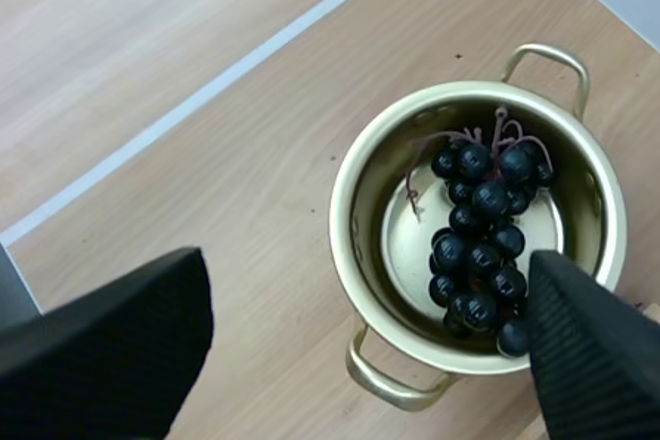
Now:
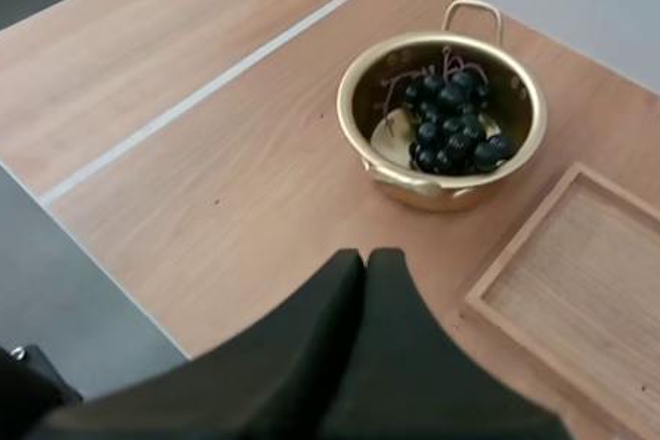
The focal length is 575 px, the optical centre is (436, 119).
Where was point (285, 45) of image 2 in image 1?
[305, 33]
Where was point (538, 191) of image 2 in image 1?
hidden
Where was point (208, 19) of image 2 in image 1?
out of view
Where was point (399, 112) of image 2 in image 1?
[430, 177]
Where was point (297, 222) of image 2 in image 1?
[282, 318]
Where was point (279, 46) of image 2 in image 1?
[297, 35]
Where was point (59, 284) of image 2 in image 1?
hidden
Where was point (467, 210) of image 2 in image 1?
hidden
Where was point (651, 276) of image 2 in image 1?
out of view
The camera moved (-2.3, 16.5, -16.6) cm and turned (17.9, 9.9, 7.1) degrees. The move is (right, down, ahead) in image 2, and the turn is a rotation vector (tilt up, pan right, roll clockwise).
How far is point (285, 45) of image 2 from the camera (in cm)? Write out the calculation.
Same point in image 1: (305, 33)
Lens distortion: small
With the camera's turn undone = (305, 33) rotated by (-17.9, -9.9, -7.1) degrees = (194, 239)
Parallax in y = 239 - 45 = 194 px
Pixels from centre = 239 - 119 = 120 px
Depth = (focal length * move down - pixels from centre * move ahead) / parallax = (575 * 16.5 - 120 * (-16.6)) / 194 = (9487.5 - (-1992)) / 194 = 11479.5 / 194 = 59.2 cm
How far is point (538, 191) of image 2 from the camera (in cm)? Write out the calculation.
Same point in image 1: hidden, so can't triangulate
Depth by eye ~ 48.8 cm
